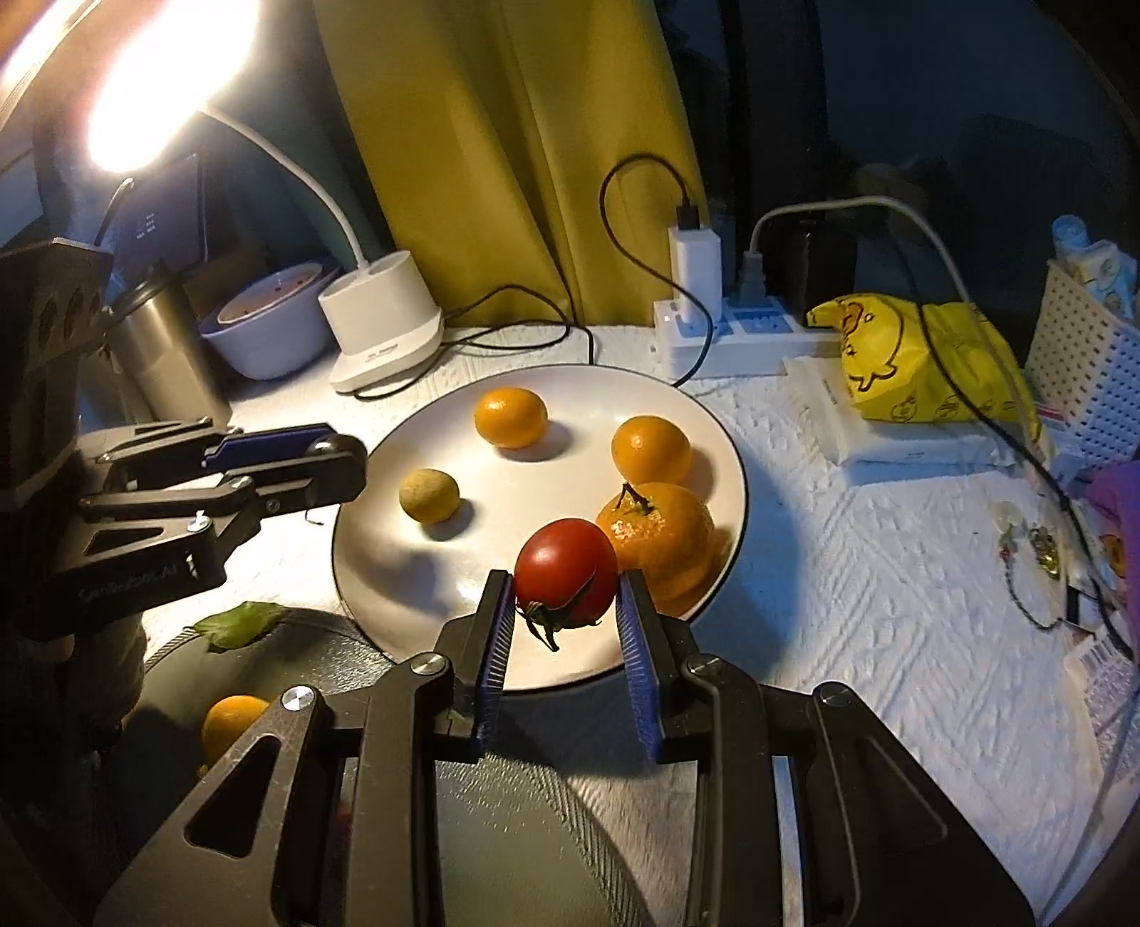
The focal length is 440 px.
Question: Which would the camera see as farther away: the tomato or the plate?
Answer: The plate.

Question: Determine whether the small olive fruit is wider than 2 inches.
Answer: No.

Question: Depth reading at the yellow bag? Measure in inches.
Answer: 5.9 inches.

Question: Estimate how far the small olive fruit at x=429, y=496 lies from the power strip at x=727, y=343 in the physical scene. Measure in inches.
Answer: 7.5 inches.

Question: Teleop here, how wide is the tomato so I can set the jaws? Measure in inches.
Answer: 1.2 inches.

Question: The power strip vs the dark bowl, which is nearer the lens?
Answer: The dark bowl.

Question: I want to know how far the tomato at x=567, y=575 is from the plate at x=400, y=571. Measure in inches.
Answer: 4.1 inches.

